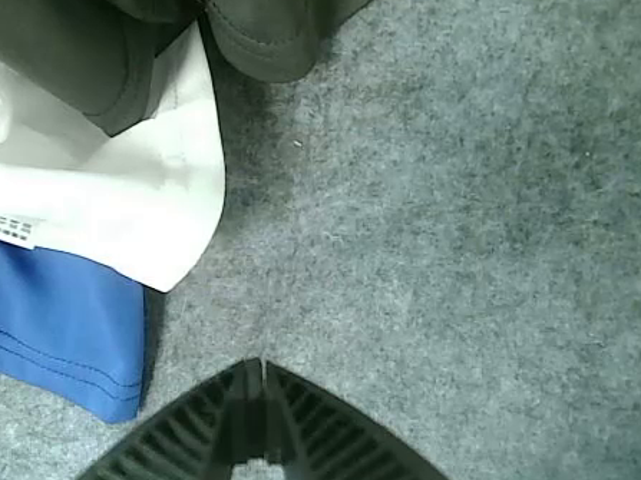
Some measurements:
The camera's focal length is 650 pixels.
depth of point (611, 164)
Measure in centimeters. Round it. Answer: 23
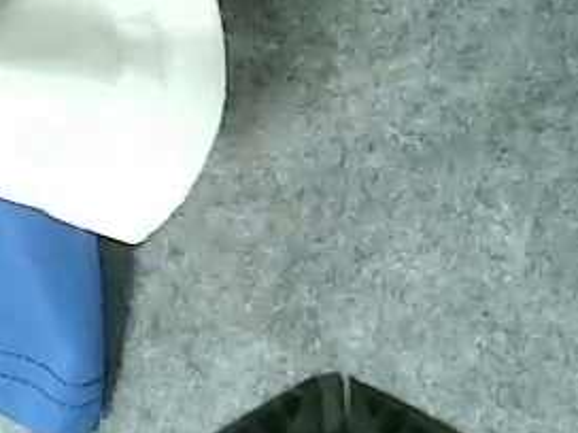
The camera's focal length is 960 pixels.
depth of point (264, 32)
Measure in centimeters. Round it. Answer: 22
